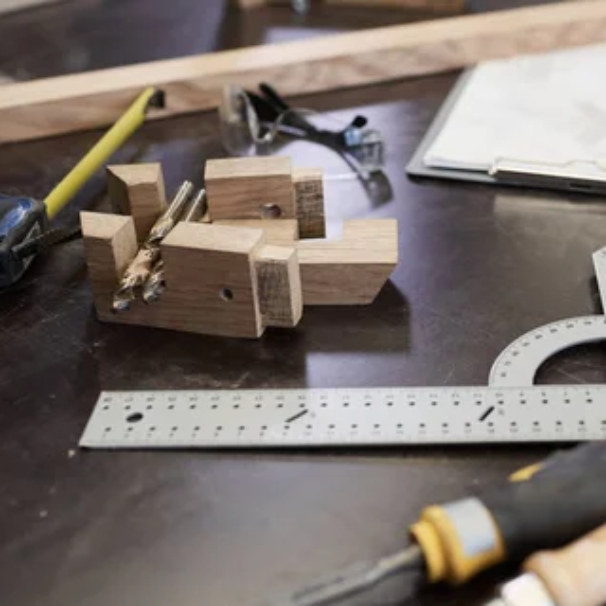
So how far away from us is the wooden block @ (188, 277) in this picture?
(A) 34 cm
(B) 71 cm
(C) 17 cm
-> (B) 71 cm
